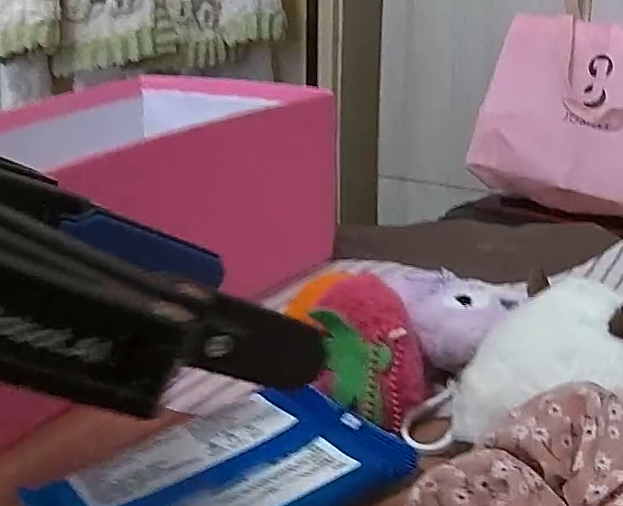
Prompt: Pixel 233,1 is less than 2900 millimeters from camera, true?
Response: yep

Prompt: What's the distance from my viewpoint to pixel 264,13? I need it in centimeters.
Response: Approximately 121.9 centimeters.

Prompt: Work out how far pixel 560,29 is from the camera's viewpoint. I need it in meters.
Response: Maybe 0.879 meters.

